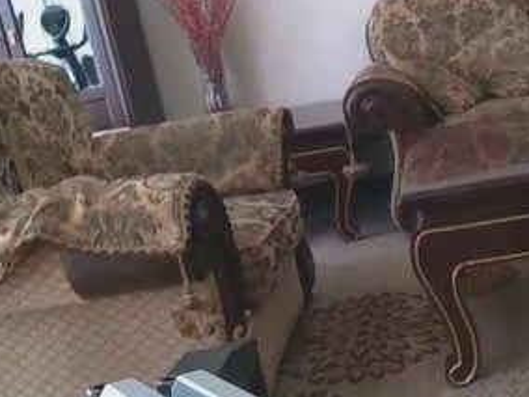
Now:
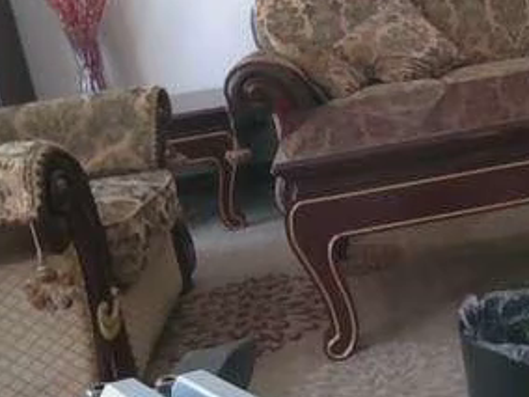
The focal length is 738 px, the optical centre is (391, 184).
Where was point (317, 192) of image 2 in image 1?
[441, 222]
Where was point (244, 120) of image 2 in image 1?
[361, 135]
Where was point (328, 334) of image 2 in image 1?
[450, 359]
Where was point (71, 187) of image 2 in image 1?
[211, 217]
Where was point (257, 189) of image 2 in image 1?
[373, 202]
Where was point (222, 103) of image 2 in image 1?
[341, 119]
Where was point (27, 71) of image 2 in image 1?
[155, 84]
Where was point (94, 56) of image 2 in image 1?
[217, 70]
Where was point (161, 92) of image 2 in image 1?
[285, 112]
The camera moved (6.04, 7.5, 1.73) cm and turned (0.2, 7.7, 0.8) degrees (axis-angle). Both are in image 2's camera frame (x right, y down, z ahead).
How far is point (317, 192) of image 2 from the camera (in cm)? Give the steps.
Match in image 1: (441, 222)
Lens distortion: small
With the camera's turn undone = (441, 222) rotated by (-0.2, -7.7, -0.8) degrees = (342, 225)
Disparity in y = 225 − 192 = 33 px
Pixels from centre = 225 − 184 = 41 px
Depth = (focal length × move down − pixels from centre × move ahead) ÷ disparity = (738 × 7.5 − 41 × 1.73) ÷ 33 = (5535 − 70.93) ÷ 33 = 5464.07 ÷ 33 = 165.6 cm
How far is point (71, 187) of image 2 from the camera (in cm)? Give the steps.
Match in image 1: (211, 217)
Lens distortion: small
With the camera's turn undone = (211, 217) rotated by (-0.2, -7.7, -0.8) degrees = (102, 224)
Disparity in y = 224 − 187 = 37 px
Pixels from centre = 224 − 184 = 40 px
Depth = (focal length × move down − pixels from centre × move ahead) ÷ disparity = (738 × 7.5 − 40 × 1.73) ÷ 37 = (5535 − 69.2) ÷ 37 = 5465.8 ÷ 37 = 147.7 cm
